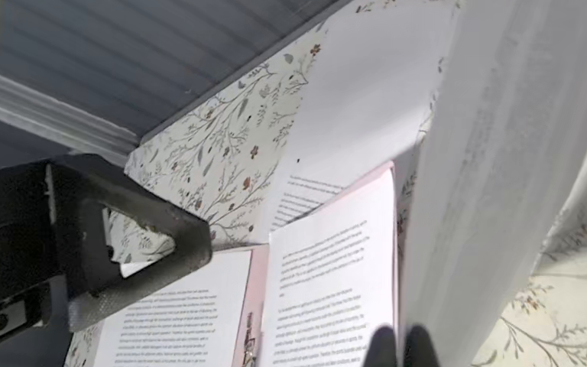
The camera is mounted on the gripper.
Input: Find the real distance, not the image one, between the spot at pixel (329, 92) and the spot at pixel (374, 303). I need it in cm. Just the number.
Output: 25.1
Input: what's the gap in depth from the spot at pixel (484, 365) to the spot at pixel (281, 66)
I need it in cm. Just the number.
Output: 35.7
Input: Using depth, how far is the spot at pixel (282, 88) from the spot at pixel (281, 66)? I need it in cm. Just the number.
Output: 3.8
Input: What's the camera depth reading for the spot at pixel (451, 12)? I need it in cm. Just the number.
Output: 49.1
